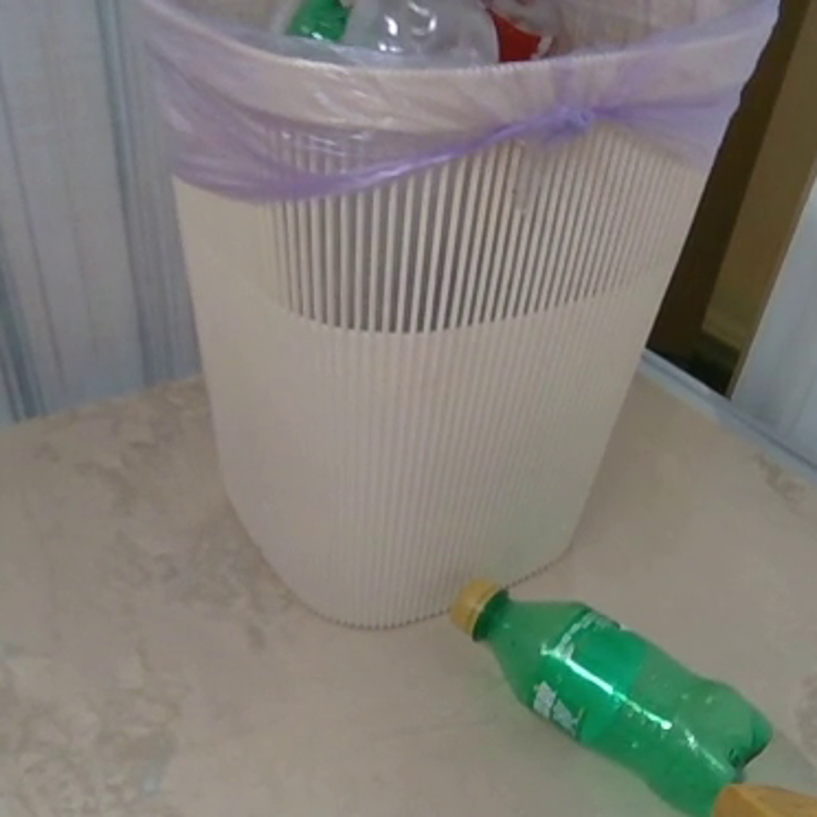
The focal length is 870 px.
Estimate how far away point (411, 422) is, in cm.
39.3
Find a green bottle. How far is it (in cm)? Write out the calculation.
Position in the image: (624, 701)
Endpoints: (466, 588), (743, 775)
Size in the image = sqrt((743 - 466)^2 + (775 - 588)^2) = 334 px
Actual size ≈ 15.5 cm
Depth = focal length * actual size / size in the image = 870 * 15.5 / 334 = 40.4 cm
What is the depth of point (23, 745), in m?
0.44
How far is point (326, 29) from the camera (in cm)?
41.7
